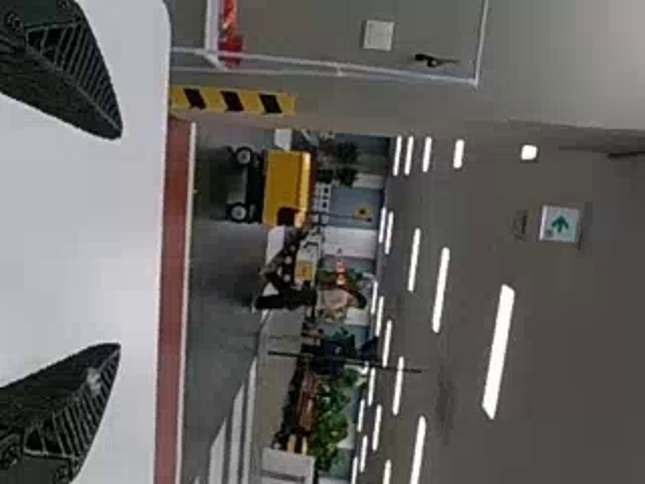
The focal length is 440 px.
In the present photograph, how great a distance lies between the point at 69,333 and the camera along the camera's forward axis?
42.2cm

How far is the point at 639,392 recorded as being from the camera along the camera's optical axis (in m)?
2.472

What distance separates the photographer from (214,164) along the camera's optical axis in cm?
363.6

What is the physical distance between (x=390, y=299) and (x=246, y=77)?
22.671 ft

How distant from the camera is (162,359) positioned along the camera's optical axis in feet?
9.281

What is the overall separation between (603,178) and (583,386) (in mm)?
1362

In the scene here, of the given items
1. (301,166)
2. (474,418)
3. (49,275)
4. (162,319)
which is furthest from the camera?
(474,418)

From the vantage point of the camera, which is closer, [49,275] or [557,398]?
[49,275]

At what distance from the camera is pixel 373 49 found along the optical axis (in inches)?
80.87

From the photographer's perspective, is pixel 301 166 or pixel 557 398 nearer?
pixel 557 398

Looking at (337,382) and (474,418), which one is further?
(337,382)

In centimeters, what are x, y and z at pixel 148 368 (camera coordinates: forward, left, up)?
(62.8, 25.9, -18.7)

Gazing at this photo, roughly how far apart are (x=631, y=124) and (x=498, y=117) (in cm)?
56.9

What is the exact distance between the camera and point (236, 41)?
1988mm

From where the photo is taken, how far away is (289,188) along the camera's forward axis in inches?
167.00

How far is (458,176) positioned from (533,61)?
180.78 inches

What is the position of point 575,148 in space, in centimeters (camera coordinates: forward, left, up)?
(270.8, -150.6, 56.2)

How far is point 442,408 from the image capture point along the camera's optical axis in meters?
6.110

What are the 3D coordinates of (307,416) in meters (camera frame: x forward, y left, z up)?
(9.603, 0.349, -3.839)

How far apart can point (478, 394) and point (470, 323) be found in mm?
850

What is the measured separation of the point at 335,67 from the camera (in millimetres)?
2070

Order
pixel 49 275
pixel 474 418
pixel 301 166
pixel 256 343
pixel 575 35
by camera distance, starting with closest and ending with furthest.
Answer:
pixel 49 275
pixel 575 35
pixel 301 166
pixel 474 418
pixel 256 343

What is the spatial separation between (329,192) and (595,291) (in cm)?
697.0
